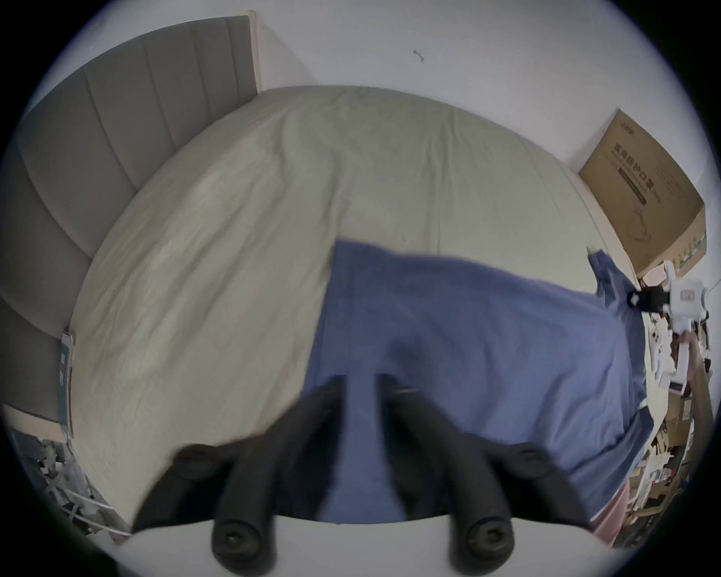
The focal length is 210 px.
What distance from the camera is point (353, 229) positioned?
0.211 m

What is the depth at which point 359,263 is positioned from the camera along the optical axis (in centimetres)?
19.2

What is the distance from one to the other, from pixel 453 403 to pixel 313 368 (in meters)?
0.113

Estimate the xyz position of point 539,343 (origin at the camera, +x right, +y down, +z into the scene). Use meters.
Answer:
(0.194, 0.059, 0.173)

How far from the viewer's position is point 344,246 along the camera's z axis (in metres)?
0.199

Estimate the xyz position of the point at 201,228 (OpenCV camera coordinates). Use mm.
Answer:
(-186, -72, 199)

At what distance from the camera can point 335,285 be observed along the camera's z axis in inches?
7.13

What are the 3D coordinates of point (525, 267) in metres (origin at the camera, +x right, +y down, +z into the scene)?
(0.207, -0.028, 0.217)

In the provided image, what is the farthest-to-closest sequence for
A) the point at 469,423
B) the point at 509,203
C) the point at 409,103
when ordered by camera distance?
1. the point at 409,103
2. the point at 509,203
3. the point at 469,423

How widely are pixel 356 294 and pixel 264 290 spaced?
80 millimetres

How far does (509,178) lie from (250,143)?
1.605 ft

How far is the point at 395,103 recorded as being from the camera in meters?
0.443

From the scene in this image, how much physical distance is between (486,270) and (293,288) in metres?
0.197

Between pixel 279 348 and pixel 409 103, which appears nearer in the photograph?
pixel 279 348

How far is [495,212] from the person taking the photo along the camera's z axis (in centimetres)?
25.6

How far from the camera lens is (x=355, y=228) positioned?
0.694ft

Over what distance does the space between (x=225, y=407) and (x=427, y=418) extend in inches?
5.89

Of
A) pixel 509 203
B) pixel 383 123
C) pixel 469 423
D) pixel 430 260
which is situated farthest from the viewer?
pixel 383 123

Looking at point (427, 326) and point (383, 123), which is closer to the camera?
point (427, 326)

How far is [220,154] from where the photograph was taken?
27.6 centimetres

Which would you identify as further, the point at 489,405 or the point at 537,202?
the point at 537,202

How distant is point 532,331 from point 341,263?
21.3cm

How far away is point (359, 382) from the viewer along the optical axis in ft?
0.485
